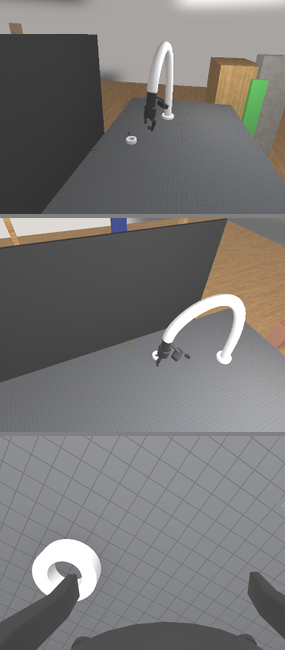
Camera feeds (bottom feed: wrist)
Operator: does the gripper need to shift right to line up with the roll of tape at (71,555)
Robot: No
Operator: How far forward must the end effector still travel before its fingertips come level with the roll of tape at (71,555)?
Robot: ~10.9 centimetres
